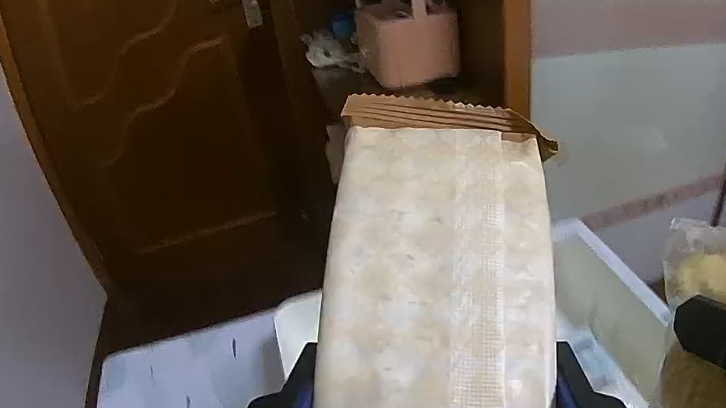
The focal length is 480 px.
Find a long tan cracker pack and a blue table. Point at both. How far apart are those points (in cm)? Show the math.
Long tan cracker pack: at (434, 329), depth ≈ 10.3 cm
Blue table: at (177, 392), depth ≈ 45.3 cm
Offset in the image plane ≈ 31.5 cm
Depth offset = 45.3 - 10.3 = 35.0 cm
Straight-line distance = sqrt(offset in the image plane^2 + depth offset^2) = sqrt(31.5^2 + 35.0^2) = 47.1 cm
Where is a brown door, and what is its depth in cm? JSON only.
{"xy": [123, 19], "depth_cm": 101.9}
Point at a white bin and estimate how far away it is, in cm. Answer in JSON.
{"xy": [597, 267], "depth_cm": 45.1}
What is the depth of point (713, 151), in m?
1.17
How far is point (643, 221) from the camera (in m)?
1.22
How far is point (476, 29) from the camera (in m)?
0.84
